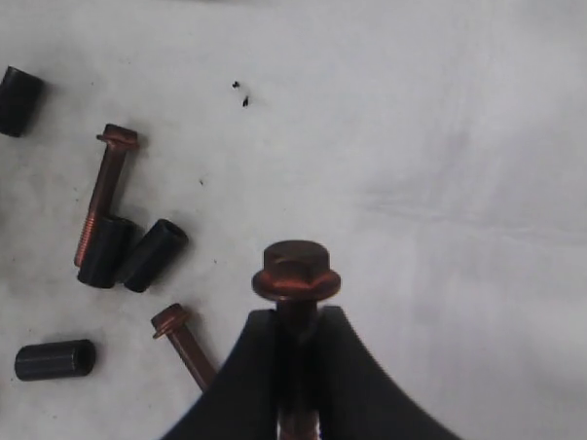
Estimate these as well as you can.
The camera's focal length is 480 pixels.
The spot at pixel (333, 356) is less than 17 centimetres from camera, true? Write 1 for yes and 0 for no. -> 1
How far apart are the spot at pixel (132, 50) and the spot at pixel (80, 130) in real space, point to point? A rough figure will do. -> 5 centimetres
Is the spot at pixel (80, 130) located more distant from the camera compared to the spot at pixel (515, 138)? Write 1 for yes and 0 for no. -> 1
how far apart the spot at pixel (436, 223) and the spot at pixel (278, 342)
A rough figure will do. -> 14 centimetres
